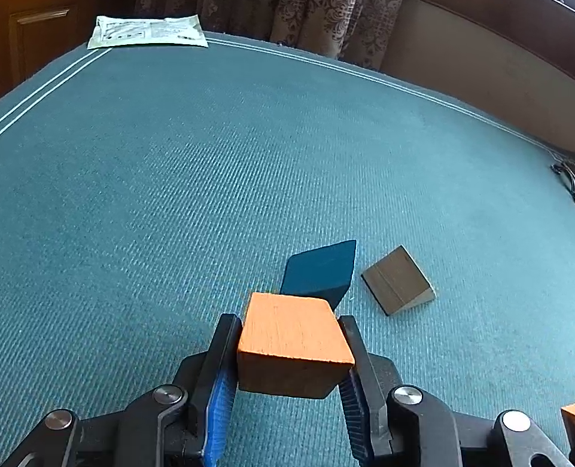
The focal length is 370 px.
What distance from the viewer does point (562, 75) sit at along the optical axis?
17.76 inches

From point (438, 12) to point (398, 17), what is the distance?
8.9 cm

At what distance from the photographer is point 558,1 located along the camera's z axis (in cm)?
39.3

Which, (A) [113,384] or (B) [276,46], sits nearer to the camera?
(A) [113,384]

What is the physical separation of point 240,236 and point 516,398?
0.586 feet

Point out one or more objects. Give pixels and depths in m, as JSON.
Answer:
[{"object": "blue wedge", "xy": [321, 269], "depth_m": 0.172}, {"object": "white packet", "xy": [148, 31], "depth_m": 0.382}, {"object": "orange wedge block", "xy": [293, 343], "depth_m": 0.098}, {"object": "plain wooden wedge", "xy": [398, 281], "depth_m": 0.185}]

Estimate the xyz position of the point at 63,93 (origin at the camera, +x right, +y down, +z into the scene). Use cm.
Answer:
(-19.7, -12.3, 26.3)

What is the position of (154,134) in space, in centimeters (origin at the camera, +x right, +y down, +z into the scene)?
(-9.6, -7.1, 24.6)

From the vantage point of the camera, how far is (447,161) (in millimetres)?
320

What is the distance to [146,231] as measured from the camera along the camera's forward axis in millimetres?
184

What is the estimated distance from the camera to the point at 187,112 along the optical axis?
10.83 inches

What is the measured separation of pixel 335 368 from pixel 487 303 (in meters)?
0.158

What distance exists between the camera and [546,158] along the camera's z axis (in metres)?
0.423

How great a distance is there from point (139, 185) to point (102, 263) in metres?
0.062

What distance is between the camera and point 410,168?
293 mm

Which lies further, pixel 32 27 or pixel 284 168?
pixel 32 27

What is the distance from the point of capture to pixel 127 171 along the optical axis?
0.699 feet

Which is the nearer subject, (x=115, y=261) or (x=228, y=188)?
(x=115, y=261)
